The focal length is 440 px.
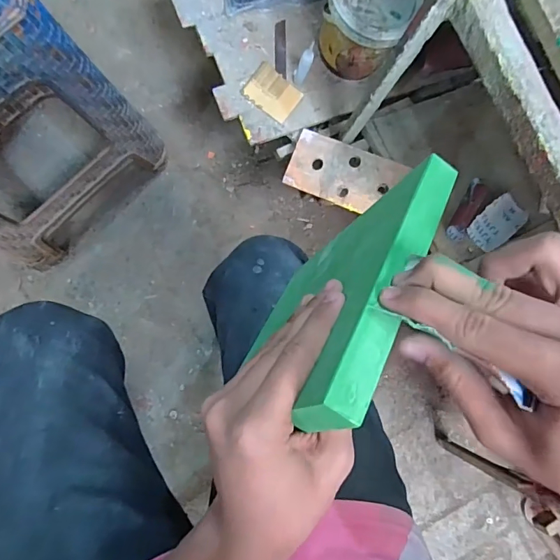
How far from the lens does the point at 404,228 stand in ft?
0.767

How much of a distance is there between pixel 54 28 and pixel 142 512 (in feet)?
1.662

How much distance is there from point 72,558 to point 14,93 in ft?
1.570

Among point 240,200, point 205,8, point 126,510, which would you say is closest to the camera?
point 126,510

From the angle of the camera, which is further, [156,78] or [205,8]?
[156,78]

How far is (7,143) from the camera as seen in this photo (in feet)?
3.044

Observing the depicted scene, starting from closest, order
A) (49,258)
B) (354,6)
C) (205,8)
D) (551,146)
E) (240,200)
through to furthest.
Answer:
1. (551,146)
2. (354,6)
3. (205,8)
4. (49,258)
5. (240,200)

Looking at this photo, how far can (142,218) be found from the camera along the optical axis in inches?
36.38

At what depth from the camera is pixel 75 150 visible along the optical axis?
93.5cm

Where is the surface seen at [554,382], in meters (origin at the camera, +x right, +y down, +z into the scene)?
(0.104, 0.039, 0.166)

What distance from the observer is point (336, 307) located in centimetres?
23.1

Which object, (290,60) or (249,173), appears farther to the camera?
(249,173)

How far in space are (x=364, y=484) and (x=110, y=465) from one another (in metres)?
0.214

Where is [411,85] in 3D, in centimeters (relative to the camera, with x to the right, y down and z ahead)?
(22.1, -32.6, 73.3)

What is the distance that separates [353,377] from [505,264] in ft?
0.290

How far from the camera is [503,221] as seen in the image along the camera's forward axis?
0.680 m

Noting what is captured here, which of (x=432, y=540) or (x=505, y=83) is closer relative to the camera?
(x=505, y=83)

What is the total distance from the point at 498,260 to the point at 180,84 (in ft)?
3.069

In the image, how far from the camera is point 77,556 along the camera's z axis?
0.324 metres

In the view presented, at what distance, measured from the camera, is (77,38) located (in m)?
0.947

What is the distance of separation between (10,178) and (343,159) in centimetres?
71.6

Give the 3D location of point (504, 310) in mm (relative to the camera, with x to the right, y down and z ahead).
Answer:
(96, 13, 187)

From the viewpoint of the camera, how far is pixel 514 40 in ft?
1.292
